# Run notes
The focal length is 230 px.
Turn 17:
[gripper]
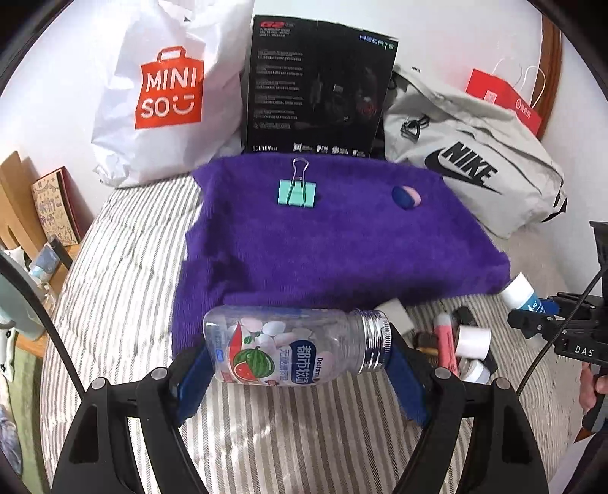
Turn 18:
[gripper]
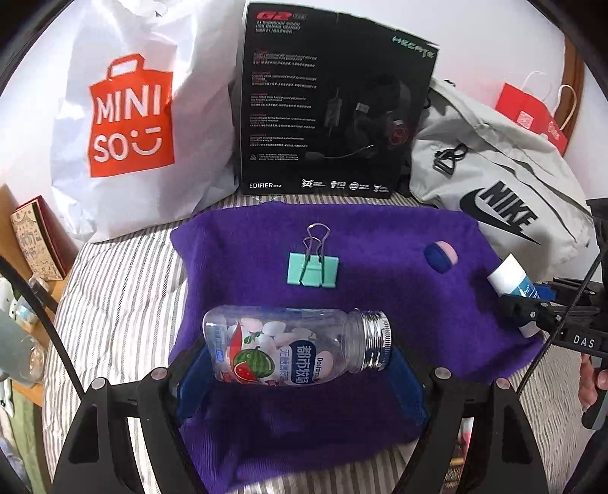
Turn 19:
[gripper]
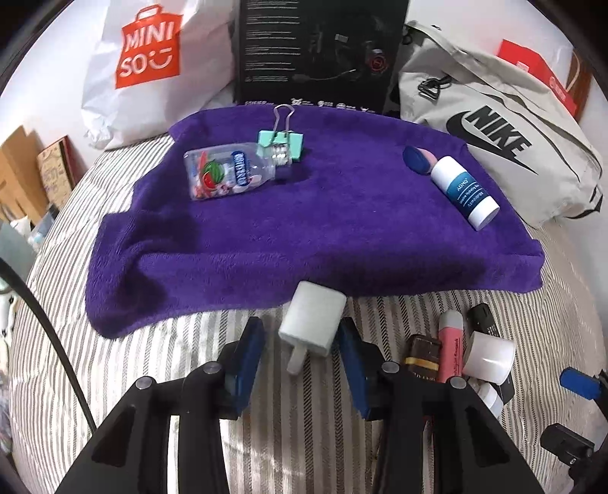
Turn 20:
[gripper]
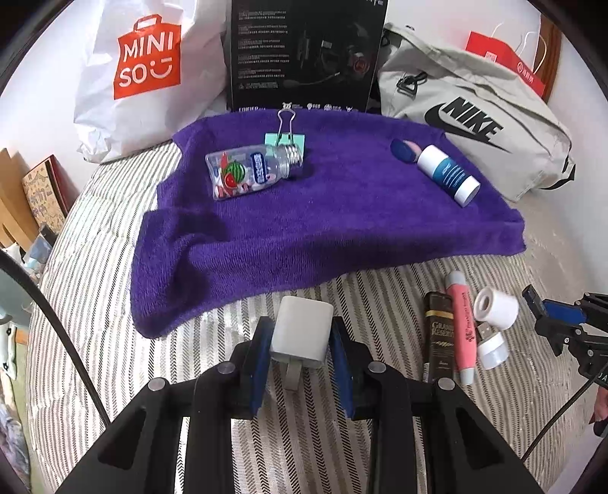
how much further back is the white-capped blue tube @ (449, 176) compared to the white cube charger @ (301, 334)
0.105 meters.
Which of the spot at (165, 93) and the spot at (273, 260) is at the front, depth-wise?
The spot at (273, 260).
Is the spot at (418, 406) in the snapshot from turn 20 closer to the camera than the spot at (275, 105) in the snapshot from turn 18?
Yes.
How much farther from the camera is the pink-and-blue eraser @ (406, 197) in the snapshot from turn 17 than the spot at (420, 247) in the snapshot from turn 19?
0.122 meters.
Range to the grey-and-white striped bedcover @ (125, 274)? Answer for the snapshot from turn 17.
0.188 meters.
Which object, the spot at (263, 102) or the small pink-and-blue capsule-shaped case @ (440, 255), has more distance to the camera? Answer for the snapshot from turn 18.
The small pink-and-blue capsule-shaped case @ (440, 255).
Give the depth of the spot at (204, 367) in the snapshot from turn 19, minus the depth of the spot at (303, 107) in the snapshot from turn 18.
-0.125 meters.
